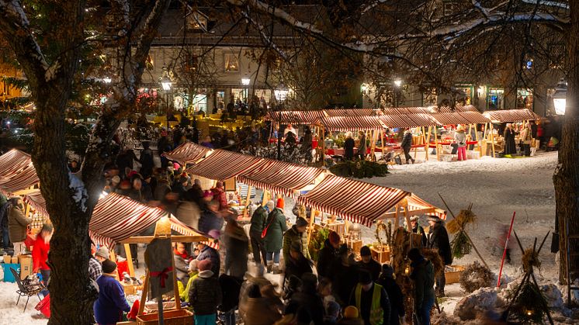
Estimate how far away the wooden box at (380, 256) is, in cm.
1224.2
